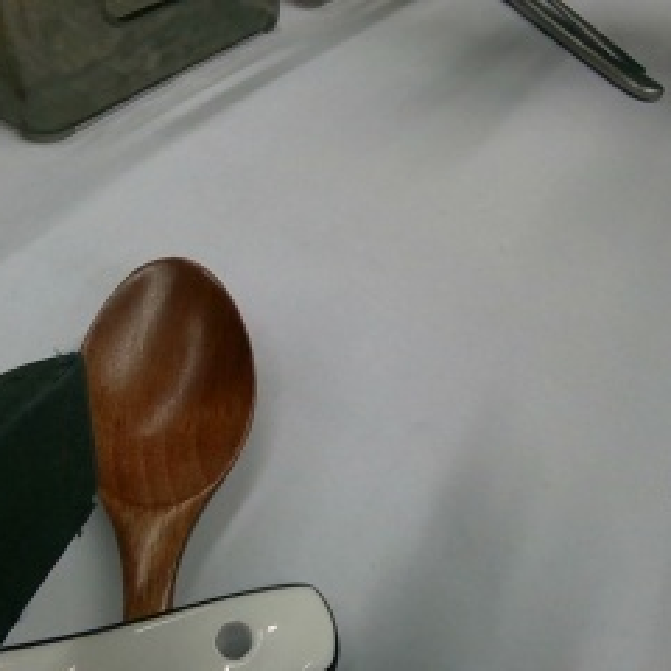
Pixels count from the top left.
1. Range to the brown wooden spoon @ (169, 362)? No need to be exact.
15 centimetres
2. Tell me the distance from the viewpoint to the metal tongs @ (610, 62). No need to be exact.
32 centimetres
